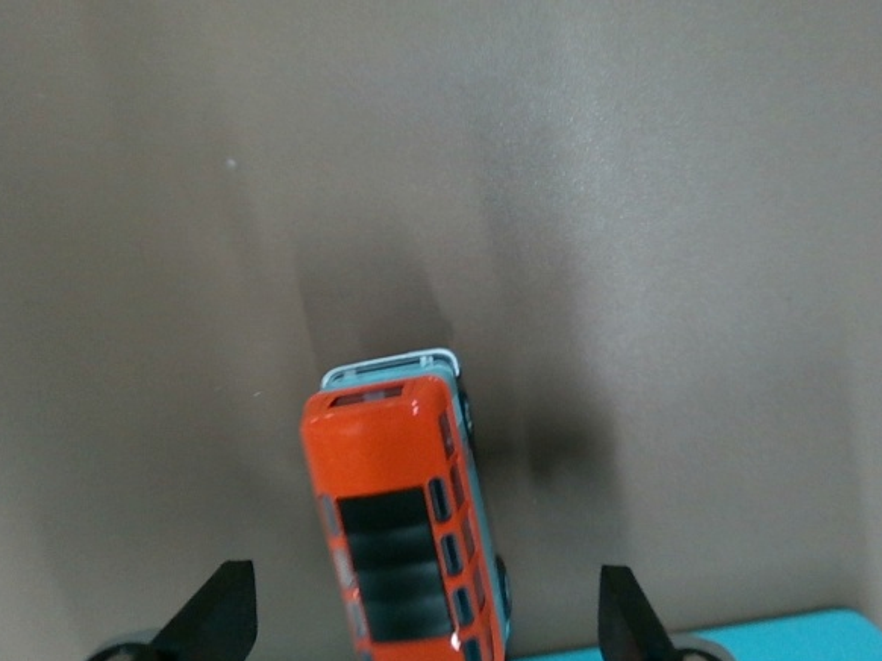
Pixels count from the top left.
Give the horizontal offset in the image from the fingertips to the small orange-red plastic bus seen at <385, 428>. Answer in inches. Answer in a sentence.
The left/right gap between the gripper fingers and the small orange-red plastic bus seen at <385, 428> measures 0.5in to the left.

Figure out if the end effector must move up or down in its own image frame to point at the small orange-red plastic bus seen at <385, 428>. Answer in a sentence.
Aiming the end effector at the small orange-red plastic bus seen at <385, 428> requires, in the camera image, a move up.

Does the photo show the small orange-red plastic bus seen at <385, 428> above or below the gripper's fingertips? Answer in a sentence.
In the photo, the small orange-red plastic bus seen at <385, 428> is above the gripper's fingertips.

